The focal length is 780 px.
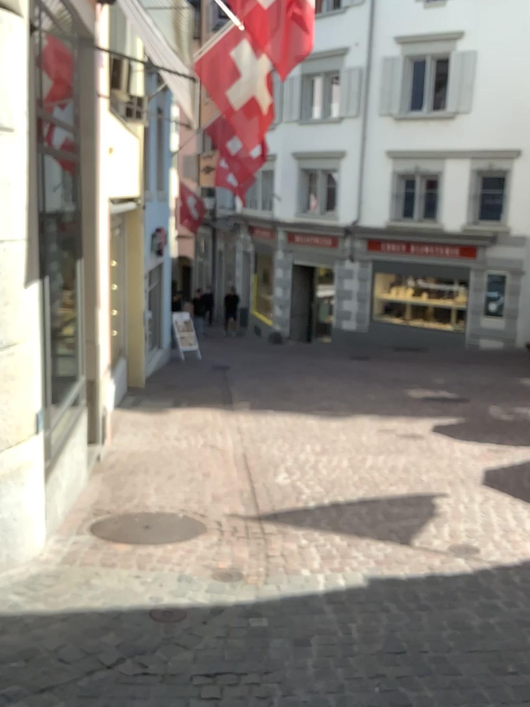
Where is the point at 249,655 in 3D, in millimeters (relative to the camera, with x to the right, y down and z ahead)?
(-61, 1216, 3163)

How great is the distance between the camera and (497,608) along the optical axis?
365 cm

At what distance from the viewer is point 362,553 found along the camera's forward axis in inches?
174

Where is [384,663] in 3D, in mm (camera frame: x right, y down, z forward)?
(474, 1227, 3103)

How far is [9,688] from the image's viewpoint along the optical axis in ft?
9.31

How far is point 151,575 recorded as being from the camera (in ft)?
13.1

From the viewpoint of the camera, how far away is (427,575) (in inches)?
161

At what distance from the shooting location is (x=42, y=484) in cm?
429

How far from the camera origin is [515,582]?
397 centimetres

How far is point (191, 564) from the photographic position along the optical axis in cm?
417

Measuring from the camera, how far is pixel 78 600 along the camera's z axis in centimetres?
362

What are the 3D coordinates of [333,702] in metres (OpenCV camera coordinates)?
(0.24, 1.25, 2.80)
